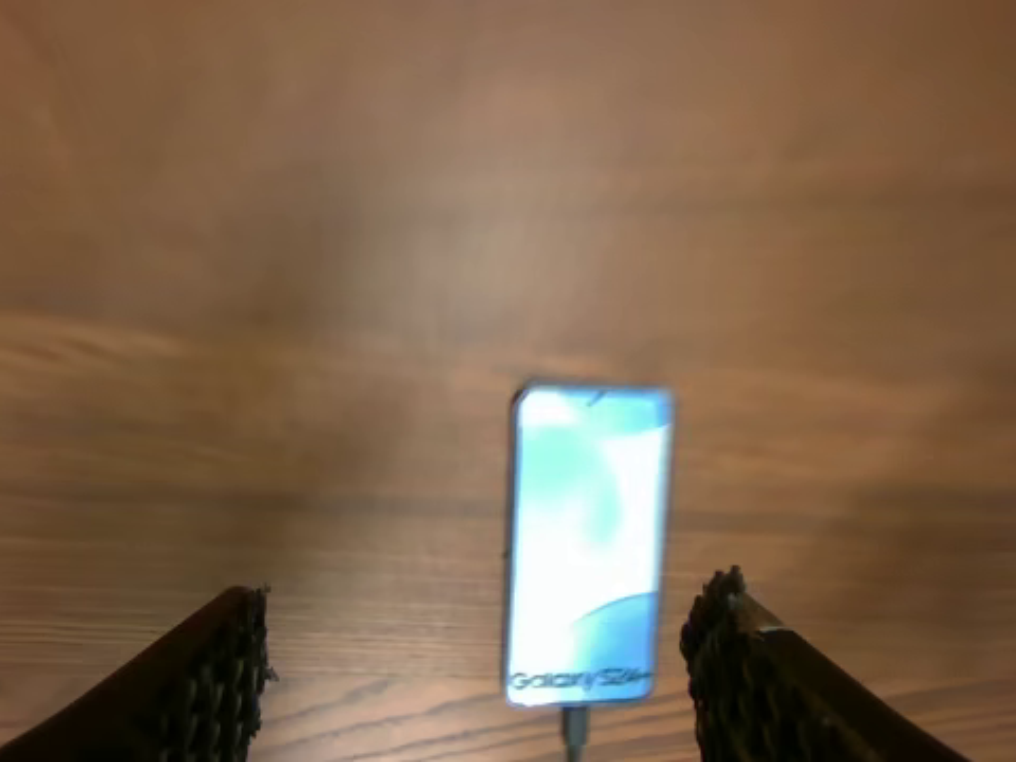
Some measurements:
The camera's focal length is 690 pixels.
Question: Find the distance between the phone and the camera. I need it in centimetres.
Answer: Around 33.2 cm

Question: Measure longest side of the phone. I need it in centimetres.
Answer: Around 15.7 cm

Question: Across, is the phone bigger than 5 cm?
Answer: Yes

